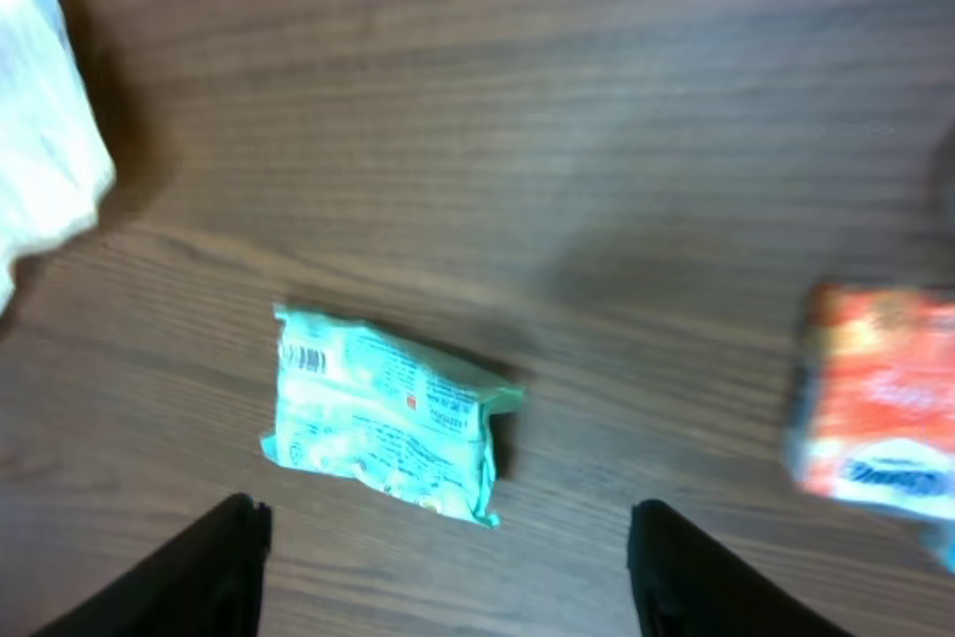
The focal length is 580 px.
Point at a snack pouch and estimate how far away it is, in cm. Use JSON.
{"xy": [388, 404], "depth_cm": 25.0}
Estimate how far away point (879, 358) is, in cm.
18.6
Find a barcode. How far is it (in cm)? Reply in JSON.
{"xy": [306, 360], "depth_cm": 26.2}
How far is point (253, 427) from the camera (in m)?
0.31
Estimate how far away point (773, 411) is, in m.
0.22
